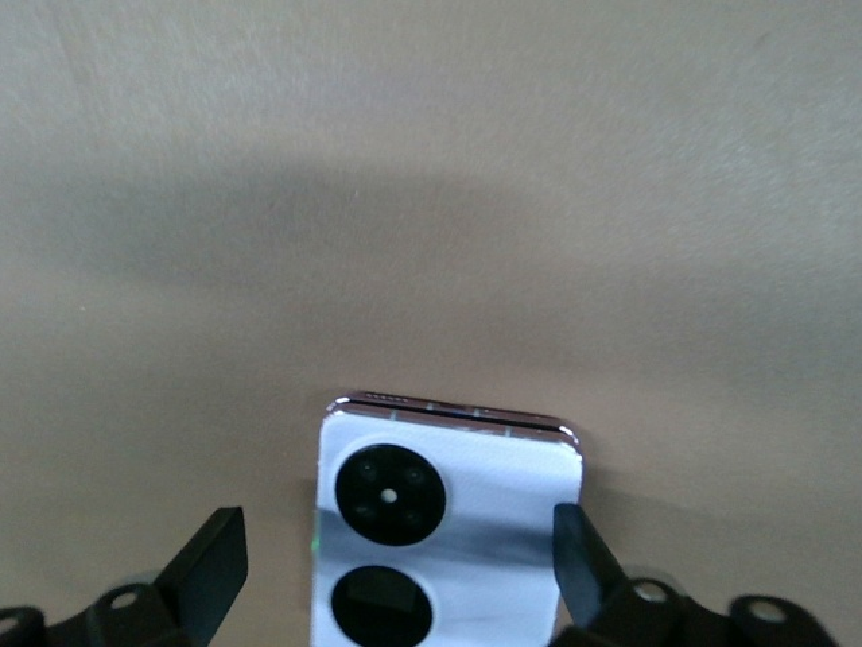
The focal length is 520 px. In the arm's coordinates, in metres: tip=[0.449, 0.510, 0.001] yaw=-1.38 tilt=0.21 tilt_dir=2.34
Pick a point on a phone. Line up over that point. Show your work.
Phone: pixel (445, 533)
Spot straight below the gripper: (400, 515)
Gap right in the image ≈ 0.016 m
Gap up in the image ≈ 0.006 m (measured in the arm's xy plane; from this camera angle, the point appears below the landing spot)
Image right, in the arm's axes = (cos(yaw), sin(yaw)) = (cos(-1.38), sin(-1.38)) = (0.190, -0.982)
Image up, in the arm's axes = (-sin(yaw), cos(yaw)) = (0.982, 0.190)
Move = gap right · image right + gap up · image up = 0.016 · (0.190, -0.982) + 0.006 · (0.982, 0.190) = (0.009, -0.015) m
Goal = tip + move = (0.449, 0.510) + (0.009, -0.015) = (0.458, 0.495) m
Distance to move = √(0.009² + (-0.015)²) = 0.017 m
Lined up before the move (within 0.02 m)? 0.017 < 0.02, so yes
